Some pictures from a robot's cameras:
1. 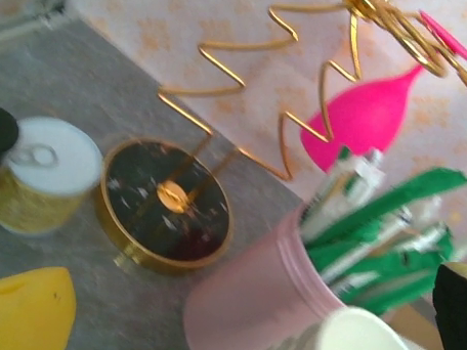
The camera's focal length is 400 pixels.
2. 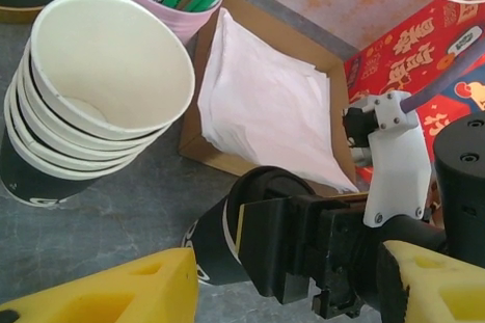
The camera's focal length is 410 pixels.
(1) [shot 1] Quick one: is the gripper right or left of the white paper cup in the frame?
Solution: left
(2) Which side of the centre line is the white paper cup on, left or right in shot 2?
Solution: left
